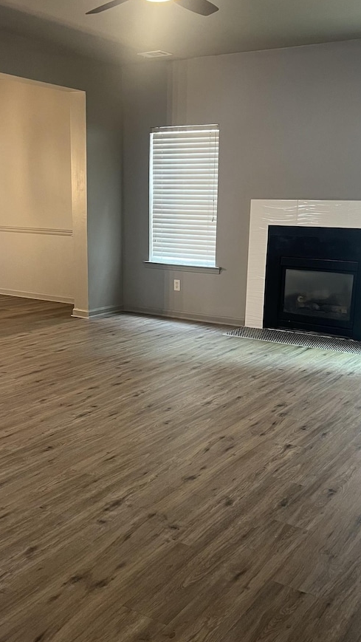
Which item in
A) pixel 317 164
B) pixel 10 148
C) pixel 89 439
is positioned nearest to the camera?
pixel 89 439

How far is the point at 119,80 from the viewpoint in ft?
22.4

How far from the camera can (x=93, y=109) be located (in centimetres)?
653

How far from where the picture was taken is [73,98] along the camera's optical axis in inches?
257

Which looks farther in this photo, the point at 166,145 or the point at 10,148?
the point at 10,148

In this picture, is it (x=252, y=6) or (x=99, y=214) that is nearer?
(x=252, y=6)

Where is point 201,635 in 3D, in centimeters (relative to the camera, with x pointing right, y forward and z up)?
(7, 182, -96)

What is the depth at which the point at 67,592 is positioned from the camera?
2001 mm

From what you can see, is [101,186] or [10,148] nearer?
[101,186]

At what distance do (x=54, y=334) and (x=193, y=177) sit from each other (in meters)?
2.24

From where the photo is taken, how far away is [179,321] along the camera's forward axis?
668cm

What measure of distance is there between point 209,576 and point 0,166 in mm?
7205

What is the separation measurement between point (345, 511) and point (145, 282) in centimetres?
479

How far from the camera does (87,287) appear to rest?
266 inches

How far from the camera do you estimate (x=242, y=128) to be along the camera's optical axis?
612 centimetres

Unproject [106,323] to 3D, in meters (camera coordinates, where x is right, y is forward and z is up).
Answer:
(-0.80, 6.53, -0.03)

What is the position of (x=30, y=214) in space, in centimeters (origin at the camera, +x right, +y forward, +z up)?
(-198, 798, 140)

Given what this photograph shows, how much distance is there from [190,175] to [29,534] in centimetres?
487

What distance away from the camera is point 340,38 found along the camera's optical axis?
5.36 meters

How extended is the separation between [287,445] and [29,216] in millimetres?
5748

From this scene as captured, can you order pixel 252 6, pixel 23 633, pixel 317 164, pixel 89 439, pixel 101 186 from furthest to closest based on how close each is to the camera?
1. pixel 101 186
2. pixel 317 164
3. pixel 252 6
4. pixel 89 439
5. pixel 23 633

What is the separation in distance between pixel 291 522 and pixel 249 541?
0.77ft

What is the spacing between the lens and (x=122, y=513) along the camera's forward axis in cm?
253
